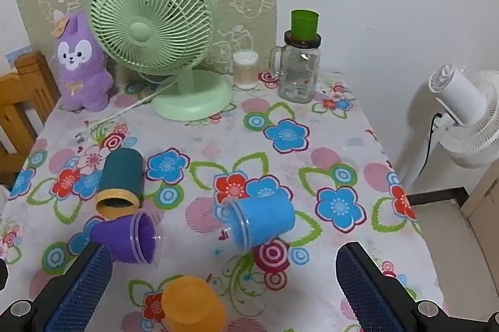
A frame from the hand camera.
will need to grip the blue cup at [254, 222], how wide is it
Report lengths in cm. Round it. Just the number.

6

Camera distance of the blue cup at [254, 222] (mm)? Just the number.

355

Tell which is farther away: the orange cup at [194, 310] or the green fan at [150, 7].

green fan

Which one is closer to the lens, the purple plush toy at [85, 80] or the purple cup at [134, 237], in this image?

purple cup

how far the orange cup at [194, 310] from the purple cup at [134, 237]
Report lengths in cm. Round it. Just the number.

12

